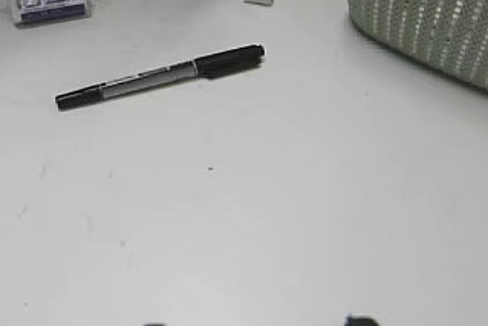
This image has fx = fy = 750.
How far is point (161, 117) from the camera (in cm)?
45.7
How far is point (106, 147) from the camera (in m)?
0.439
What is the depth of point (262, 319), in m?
0.377
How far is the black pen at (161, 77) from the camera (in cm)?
47.7
